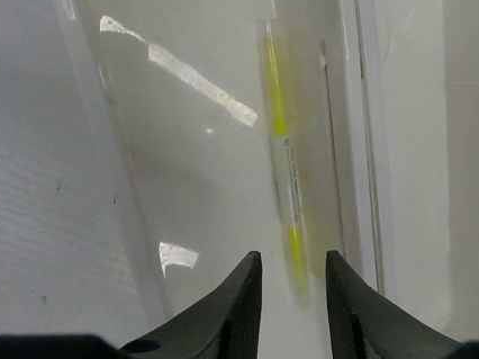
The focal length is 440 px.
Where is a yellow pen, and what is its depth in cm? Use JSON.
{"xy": [274, 47], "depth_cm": 20.5}
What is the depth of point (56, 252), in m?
0.199
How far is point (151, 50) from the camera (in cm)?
18.9
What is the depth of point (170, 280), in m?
0.223
